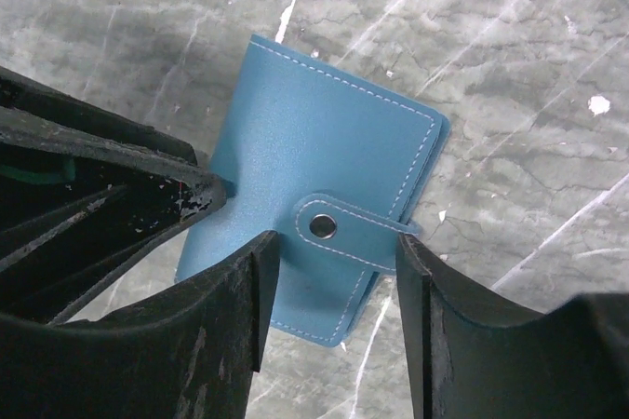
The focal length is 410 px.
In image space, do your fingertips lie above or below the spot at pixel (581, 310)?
above

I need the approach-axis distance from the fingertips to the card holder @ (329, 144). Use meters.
0.026m

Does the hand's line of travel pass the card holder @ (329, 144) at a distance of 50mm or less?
yes

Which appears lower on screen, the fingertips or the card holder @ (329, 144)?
the fingertips

